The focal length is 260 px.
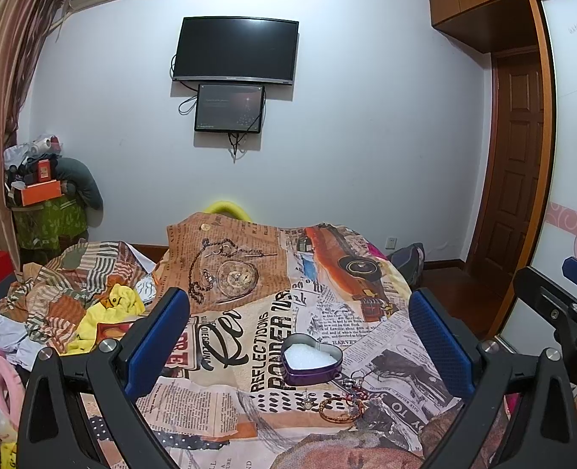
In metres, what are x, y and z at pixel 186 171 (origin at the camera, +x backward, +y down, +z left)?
(-1.507, -0.382, 0.635)

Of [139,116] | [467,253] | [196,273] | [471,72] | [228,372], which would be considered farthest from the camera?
[467,253]

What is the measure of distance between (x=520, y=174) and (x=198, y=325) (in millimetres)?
2185

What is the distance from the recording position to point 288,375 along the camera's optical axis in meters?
0.344

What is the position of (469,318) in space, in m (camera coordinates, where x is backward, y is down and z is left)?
(-1.391, 0.596, -1.205)

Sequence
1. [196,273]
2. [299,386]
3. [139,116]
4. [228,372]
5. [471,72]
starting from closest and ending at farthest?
[299,386], [228,372], [196,273], [139,116], [471,72]

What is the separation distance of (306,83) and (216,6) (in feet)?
2.732

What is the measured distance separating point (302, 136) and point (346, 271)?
39.16 inches

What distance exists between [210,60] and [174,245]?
3.673ft

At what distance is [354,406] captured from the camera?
29.6 centimetres

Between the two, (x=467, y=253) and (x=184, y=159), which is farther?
(x=467, y=253)

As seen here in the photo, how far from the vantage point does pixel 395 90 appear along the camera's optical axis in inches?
59.21

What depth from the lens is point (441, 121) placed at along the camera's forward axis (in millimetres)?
1620

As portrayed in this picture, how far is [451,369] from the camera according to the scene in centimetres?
7.0

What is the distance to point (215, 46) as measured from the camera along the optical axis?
1.197 metres

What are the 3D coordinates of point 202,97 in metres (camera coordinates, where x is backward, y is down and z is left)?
(-1.302, -0.775, 0.502)

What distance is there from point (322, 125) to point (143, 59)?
4.162 feet

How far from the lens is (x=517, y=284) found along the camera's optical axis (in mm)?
106

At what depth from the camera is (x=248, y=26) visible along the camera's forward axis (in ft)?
3.874

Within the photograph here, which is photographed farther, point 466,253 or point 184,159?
point 466,253

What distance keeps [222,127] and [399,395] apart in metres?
1.475

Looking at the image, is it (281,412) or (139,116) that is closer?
(281,412)

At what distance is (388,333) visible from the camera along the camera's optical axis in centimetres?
47.8
